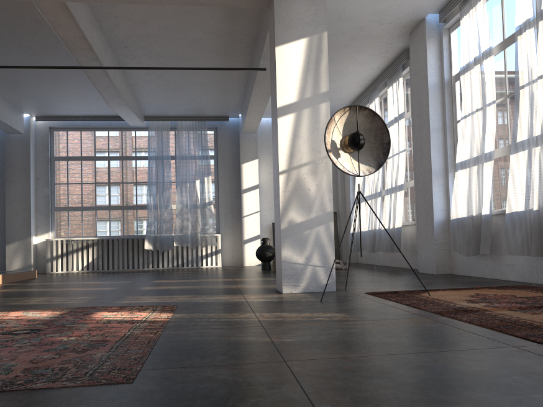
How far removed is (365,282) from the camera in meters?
7.06

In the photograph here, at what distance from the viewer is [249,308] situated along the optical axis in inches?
181

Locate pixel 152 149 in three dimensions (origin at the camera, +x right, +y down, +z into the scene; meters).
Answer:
(-3.09, -1.41, 14.48)

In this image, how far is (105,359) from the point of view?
262 centimetres

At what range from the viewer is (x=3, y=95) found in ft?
40.2

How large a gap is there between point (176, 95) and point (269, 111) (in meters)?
2.72

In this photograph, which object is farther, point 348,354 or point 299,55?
point 299,55

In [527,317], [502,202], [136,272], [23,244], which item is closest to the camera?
[527,317]

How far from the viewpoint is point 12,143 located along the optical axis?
1400 cm

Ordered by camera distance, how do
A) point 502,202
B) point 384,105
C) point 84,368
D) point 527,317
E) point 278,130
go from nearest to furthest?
1. point 84,368
2. point 527,317
3. point 278,130
4. point 502,202
5. point 384,105

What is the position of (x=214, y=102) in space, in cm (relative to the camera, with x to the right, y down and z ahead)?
(-135, -240, 1326)

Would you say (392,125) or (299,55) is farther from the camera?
(392,125)

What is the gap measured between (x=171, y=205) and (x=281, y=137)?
28.7 feet

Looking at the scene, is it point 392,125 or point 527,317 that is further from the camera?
point 392,125

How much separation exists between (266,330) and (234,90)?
31.4 ft

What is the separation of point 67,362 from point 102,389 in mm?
620

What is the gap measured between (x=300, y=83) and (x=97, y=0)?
251 cm

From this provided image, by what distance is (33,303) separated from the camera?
224 inches

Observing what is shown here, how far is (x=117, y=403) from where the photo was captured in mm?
1860

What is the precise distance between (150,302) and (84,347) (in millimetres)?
2448

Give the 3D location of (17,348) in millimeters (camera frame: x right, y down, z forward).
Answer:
(-1355, 780, 2971)

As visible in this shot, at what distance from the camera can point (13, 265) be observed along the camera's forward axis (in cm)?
1377

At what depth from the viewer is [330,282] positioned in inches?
234
